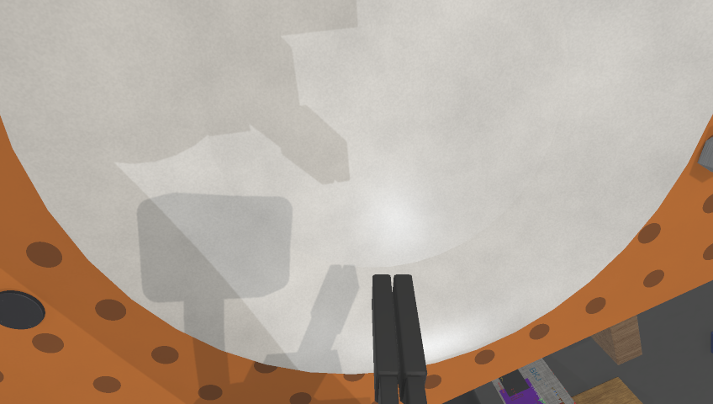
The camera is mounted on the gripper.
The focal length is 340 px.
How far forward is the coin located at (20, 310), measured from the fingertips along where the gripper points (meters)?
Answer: About 0.019 meters
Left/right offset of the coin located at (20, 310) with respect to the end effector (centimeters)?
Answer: Left: 15.6 centimeters
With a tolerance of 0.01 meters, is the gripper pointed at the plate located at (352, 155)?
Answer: No
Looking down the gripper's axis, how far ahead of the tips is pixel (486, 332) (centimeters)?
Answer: About 2.9 centimeters
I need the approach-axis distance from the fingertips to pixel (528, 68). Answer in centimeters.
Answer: About 6.4 centimeters
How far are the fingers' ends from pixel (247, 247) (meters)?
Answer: About 0.067 meters
